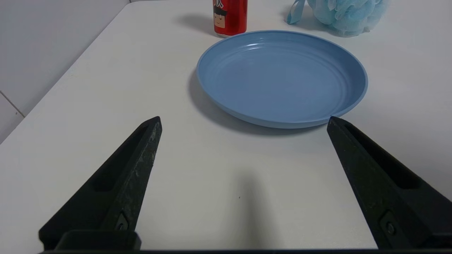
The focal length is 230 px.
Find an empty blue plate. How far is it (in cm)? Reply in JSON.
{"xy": [283, 78], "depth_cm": 29.4}
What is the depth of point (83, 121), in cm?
25.8
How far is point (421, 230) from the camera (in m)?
0.065
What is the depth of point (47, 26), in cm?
31.4
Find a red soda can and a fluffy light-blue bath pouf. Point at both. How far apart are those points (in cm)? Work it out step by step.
Red soda can: pixel (230, 17), depth ≈ 36.5 cm
Fluffy light-blue bath pouf: pixel (348, 15), depth ≈ 35.8 cm
Gap across the image ≈ 18.7 cm
Depth gap = 36.5 - 35.8 = 0.7 cm
Total distance = √(gap across the image² + depth gap²) = √(18.7² + 0.7²) = 18.7 cm
